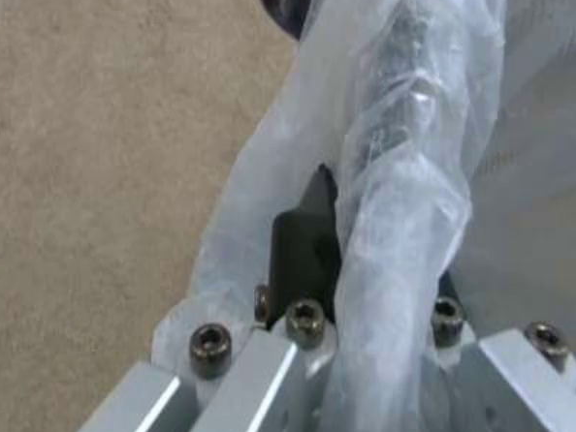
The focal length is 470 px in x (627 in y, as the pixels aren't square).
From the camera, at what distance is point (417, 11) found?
0.110m

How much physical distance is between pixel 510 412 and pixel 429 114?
52mm

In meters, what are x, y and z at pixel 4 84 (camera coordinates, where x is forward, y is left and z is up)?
(0.491, 0.296, 0.103)

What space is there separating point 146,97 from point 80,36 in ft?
0.305

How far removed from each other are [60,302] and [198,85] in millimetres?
232

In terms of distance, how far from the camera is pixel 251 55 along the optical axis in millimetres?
576

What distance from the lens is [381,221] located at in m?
0.103

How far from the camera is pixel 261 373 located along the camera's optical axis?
0.276ft

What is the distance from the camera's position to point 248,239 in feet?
0.512

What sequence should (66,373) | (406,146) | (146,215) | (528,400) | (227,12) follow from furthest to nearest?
(227,12) > (146,215) > (66,373) > (406,146) > (528,400)

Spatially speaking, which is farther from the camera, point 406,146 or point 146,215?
point 146,215

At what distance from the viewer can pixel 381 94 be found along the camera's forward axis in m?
0.110

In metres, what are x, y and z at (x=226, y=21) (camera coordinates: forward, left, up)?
(0.583, 0.077, 0.182)

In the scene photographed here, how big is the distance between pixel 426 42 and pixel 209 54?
484 mm

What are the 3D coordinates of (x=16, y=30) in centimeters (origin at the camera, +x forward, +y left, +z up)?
(51.3, 29.6, 15.3)

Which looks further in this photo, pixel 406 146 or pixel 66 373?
pixel 66 373

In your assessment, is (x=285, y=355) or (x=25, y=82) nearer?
(x=285, y=355)

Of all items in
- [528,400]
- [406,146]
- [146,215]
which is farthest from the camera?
[146,215]

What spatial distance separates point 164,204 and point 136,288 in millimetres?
73

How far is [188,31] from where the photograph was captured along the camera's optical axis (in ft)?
1.853

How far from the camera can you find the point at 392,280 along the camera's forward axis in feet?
0.326

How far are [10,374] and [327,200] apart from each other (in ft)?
1.259

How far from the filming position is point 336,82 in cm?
13.7
